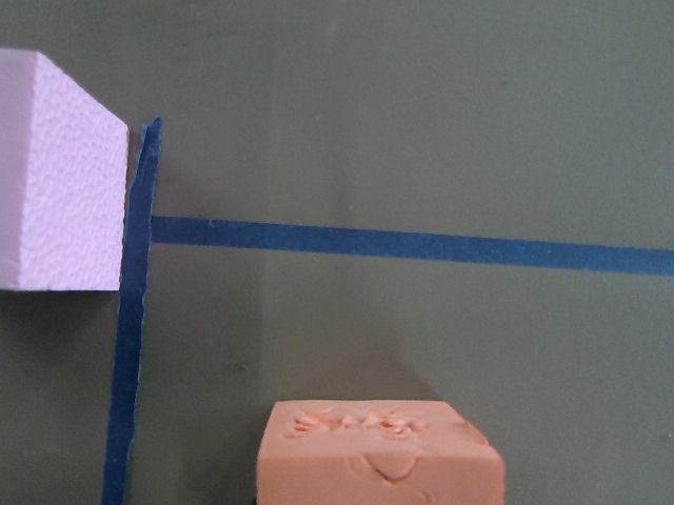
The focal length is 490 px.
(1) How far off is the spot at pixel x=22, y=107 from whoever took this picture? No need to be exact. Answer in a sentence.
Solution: It's 5 inches away.
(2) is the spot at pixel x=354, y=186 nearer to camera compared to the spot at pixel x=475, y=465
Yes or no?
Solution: no
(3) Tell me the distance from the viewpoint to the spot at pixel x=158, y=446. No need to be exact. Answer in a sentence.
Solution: The depth is 7 inches.
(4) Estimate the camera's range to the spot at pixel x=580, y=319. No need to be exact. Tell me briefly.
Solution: 7 inches.
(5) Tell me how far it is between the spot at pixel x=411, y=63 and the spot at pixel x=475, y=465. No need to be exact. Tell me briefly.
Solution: About 6 inches, straight-line.
